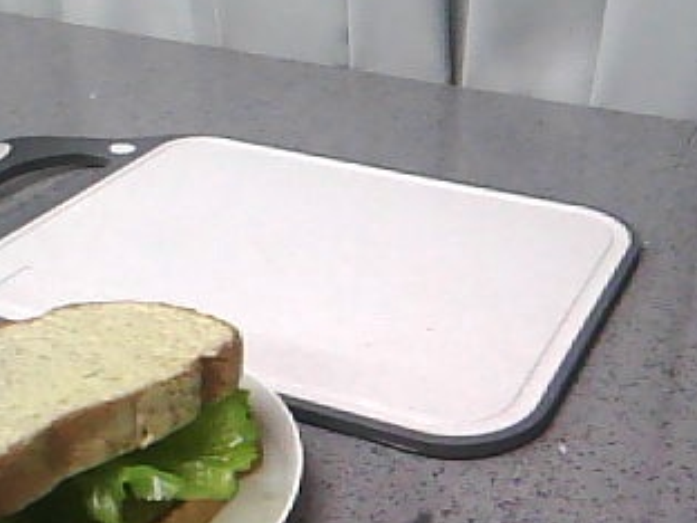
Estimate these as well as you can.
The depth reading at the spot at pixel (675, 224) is 62.5 cm.
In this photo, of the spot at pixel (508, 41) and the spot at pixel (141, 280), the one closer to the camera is the spot at pixel (141, 280).
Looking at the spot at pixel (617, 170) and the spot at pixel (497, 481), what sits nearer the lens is the spot at pixel (497, 481).
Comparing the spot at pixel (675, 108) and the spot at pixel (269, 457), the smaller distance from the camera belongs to the spot at pixel (269, 457).
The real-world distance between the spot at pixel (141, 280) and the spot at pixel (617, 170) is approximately 31.3 cm.
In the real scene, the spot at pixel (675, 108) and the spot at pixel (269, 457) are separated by 47.5 cm, point to point.
